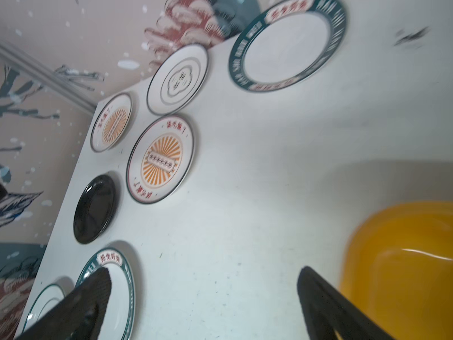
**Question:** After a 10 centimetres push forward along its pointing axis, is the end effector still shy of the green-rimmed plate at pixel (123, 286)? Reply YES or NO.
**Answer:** YES

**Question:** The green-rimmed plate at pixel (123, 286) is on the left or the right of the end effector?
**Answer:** Left.

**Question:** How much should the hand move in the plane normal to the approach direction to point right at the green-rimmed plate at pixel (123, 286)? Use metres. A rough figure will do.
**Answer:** It's 0.14 metres to the left and 0.24 metres down.

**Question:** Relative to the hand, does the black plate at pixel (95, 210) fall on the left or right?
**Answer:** For the black plate at pixel (95, 210), it's left.

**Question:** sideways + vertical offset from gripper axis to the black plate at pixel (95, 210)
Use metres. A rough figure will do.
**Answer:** To center the black plate at pixel (95, 210) on the tool axis, the gripper moves 0.25 metres to the left and 0.19 metres down.

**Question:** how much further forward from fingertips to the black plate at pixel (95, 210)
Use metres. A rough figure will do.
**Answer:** About 0.29 metres along the axis.

